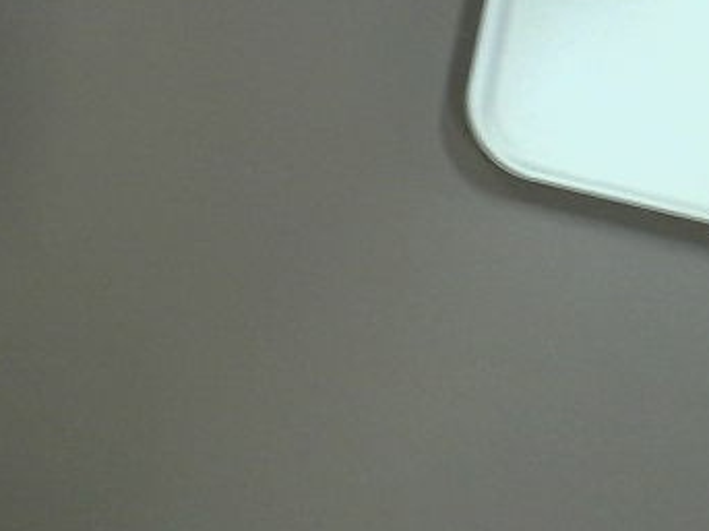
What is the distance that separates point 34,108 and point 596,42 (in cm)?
24.8

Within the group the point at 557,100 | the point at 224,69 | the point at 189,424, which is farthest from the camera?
the point at 557,100

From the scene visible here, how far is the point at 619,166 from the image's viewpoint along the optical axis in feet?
1.42

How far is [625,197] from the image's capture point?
1.413 feet

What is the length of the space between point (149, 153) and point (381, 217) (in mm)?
100

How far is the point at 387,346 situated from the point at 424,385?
22mm

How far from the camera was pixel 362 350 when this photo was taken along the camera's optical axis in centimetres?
39.6

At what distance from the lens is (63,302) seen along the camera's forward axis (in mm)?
372

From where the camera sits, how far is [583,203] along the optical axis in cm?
42.7

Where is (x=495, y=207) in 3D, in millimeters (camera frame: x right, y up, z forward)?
(60, 25, 418)

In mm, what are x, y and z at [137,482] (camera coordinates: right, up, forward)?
(-84, -84, 367)

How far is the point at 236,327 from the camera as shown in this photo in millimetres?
386

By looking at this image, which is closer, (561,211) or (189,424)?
(189,424)

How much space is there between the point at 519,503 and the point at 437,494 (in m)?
0.04

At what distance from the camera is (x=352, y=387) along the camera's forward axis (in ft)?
1.29

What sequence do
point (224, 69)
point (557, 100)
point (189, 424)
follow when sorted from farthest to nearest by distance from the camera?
point (557, 100) > point (224, 69) > point (189, 424)

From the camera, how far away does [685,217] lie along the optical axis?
17.17 inches

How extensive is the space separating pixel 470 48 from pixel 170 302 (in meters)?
0.17

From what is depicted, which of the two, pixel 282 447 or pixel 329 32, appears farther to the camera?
pixel 329 32

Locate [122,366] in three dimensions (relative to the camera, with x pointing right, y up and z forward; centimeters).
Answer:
(-9.1, -4.0, 37.3)

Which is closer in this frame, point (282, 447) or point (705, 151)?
point (282, 447)

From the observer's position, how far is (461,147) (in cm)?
42.0

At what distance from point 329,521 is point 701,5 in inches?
11.35
